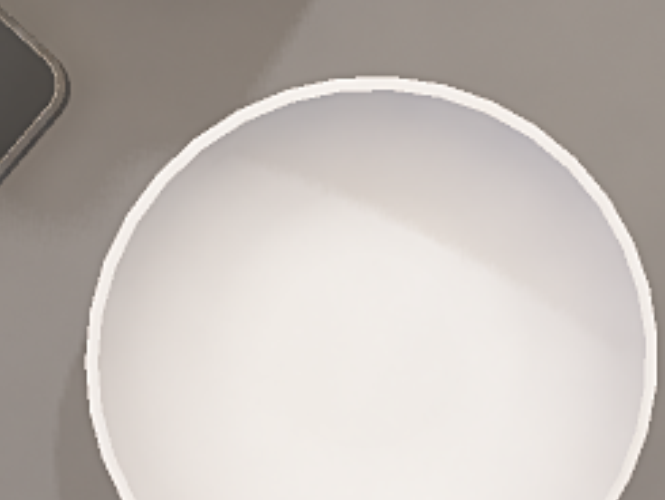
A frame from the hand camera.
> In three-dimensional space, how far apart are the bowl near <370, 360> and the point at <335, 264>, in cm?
~3.0 cm
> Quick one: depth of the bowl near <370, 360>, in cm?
~23.2 cm
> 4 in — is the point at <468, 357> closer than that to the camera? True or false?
False
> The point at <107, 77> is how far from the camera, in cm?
~23.3 cm
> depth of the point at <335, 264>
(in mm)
~232 mm
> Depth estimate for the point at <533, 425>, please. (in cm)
~22.4 cm
